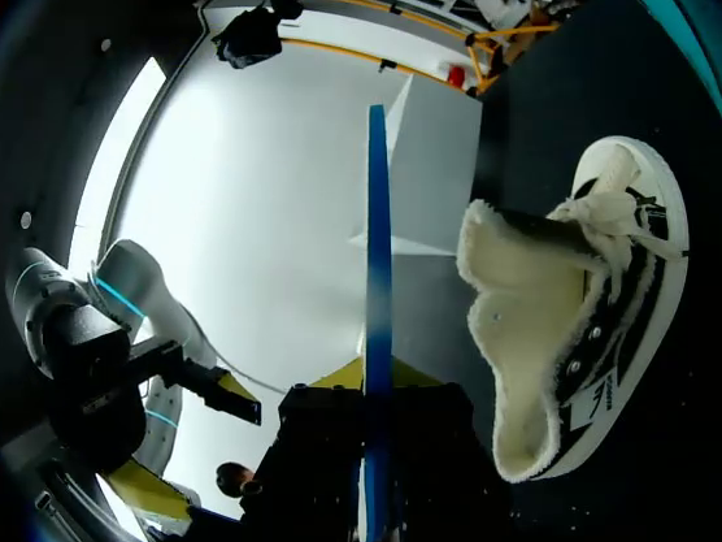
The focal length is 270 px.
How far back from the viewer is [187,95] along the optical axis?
1451mm

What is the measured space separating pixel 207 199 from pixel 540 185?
174.3 cm

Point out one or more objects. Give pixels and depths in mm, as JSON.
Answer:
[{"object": "shoe", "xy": [585, 330], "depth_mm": 89}, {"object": "insole", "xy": [374, 280], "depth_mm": 86}]

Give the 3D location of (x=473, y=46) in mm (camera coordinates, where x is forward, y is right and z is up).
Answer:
(1435, 827, 1716)

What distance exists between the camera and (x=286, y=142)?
1.559 meters

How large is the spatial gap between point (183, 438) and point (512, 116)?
237.9 centimetres

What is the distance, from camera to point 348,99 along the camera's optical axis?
5.286 feet

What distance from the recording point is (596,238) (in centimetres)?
9.4

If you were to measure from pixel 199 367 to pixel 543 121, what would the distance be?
0.428 meters

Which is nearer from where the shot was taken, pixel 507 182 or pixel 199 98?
pixel 507 182

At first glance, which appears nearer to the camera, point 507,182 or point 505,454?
point 505,454

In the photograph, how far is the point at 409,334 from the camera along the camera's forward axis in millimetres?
530

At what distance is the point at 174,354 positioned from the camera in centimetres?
17.4

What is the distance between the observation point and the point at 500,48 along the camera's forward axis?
1.423 meters

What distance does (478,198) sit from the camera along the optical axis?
377 millimetres

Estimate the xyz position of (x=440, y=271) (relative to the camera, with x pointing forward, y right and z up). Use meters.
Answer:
(0.458, 0.137, 0.000)

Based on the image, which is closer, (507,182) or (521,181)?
(521,181)

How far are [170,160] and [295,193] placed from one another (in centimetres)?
97.5
